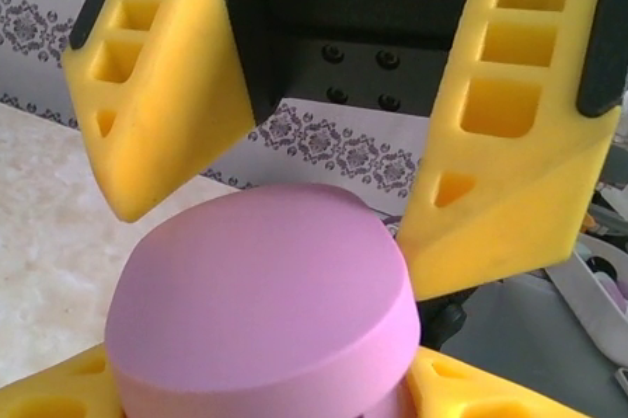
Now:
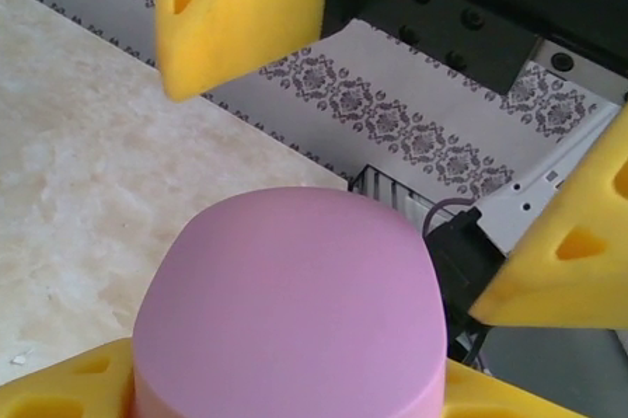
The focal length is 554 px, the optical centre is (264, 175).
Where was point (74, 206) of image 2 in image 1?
[12, 302]
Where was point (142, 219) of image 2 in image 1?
[85, 299]
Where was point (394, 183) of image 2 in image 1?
hidden
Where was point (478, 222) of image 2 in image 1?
hidden
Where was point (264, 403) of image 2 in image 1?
moved
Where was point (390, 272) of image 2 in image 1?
moved
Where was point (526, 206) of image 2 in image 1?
hidden
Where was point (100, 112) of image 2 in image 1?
[25, 191]
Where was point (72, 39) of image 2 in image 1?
out of view
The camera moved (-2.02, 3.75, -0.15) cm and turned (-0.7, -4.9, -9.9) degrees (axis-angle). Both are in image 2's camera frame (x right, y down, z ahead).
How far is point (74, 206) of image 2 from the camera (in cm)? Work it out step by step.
In image 1: (12, 302)
Lens distortion: small
Without the rotation = (12, 302) rotated by (0.7, 4.9, 9.9) degrees = (51, 251)
Shift in y = 251 - 206 = 45 px
Pixels from centre = 251 - 175 = 76 px
Depth = (focal length × move down - pixels from centre × move ahead) / shift = (554 × 3.75 - 76 × (-0.15)) / 45 = (2077.5 - (-11.4)) / 45 = 2088.9 / 45 = 46.4 cm
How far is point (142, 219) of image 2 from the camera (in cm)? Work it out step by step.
In image 1: (85, 299)
Lens distortion: small
Without the rotation = (85, 299) rotated by (0.7, 4.9, 9.9) degrees = (119, 261)
Shift in y = 261 - 219 = 42 px
Pixels from centre = 261 - 175 = 86 px
Depth = (focal length × move down - pixels from centre × move ahead) / shift = (554 × 3.75 - 86 × (-0.15)) / 42 = (2077.5 - (-12.9)) / 42 = 2090.4 / 42 = 49.8 cm
